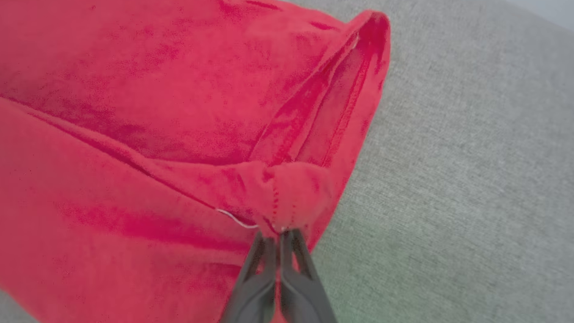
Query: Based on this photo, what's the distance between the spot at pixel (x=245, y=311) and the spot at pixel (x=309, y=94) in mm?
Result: 119 millimeters
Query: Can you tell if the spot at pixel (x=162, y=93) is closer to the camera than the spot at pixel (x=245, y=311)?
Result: no
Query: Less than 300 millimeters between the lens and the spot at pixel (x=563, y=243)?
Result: yes
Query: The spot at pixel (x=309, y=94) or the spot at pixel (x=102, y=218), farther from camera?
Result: The spot at pixel (x=309, y=94), by depth.
